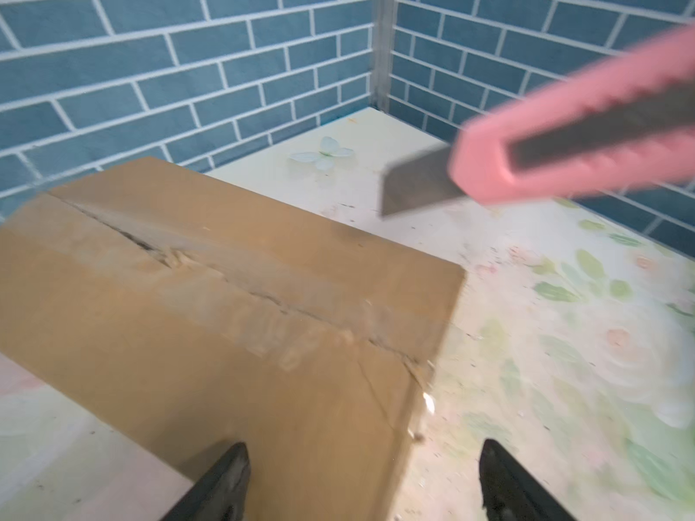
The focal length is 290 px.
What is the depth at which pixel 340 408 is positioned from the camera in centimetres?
10.0

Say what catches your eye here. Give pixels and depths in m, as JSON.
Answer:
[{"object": "pink knife", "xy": [633, 122], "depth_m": 0.065}]

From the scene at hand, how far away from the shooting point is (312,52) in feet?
1.957

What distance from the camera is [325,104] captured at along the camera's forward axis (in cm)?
67.6

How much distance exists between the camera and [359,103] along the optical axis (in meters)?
0.743

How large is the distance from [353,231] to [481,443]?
216 mm

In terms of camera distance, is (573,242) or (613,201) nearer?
(573,242)

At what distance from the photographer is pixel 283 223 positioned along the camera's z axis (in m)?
0.179

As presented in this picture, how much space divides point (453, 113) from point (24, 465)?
2.576 ft

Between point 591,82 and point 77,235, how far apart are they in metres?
0.220

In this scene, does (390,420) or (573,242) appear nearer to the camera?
(390,420)

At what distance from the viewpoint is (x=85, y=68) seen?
15.82 inches

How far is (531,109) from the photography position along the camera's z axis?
0.074 metres

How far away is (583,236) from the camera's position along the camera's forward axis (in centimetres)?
42.4

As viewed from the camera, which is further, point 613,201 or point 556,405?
point 613,201

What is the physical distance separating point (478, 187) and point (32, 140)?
546 mm

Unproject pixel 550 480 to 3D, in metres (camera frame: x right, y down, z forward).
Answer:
(0.172, 0.174, 0.225)

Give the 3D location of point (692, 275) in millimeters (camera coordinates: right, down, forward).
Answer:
(471, 18, 374)
